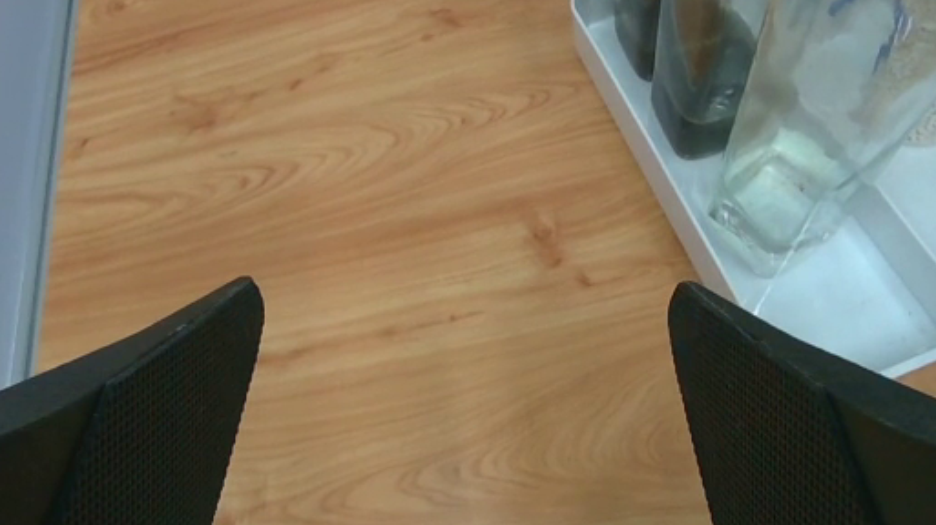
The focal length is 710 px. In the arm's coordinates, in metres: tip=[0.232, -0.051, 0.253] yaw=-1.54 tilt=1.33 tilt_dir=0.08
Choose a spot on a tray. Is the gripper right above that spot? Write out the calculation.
Tray: at (929, 272)
Going straight down, the gripper lands at: (556, 449)
Offset right in the picture ≈ 0.186 m
Offset up in the picture ≈ 0.075 m
Picture right, in the arm's axes = (cos(yaw), sin(yaw)) = (cos(-1.54), sin(-1.54)) = (0.031, -1.000)
Picture up, in the arm's axes = (-sin(yaw), cos(yaw)) = (1.000, 0.031)
Move = offset right × picture right + offset up × picture up = 0.186 × (0.031, -1.000) + 0.075 × (1.000, 0.031) = (0.081, -0.184) m
Target = tip + move = (0.232, -0.051) + (0.081, -0.184) = (0.313, -0.235) m
Distance to move = √(0.081² + (-0.184)²) = 0.201 m
Lined up (within 0.02 m)? 0.201 ≥ 0.02, so no
